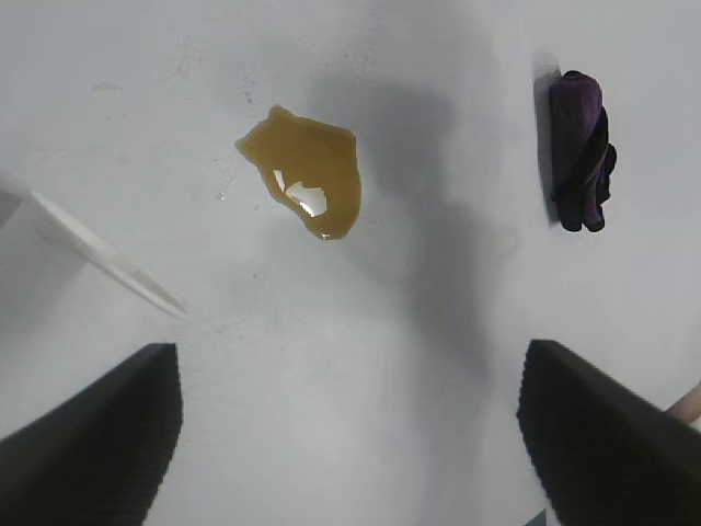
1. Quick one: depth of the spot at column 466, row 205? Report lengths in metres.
Approx. 0.400 m.
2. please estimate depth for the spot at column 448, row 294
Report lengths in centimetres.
Approx. 40.1 cm.
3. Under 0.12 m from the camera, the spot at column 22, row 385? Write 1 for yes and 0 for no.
0
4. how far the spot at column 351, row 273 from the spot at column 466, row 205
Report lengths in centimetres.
Approx. 10.2 cm.
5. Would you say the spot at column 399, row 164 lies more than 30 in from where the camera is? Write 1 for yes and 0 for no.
0
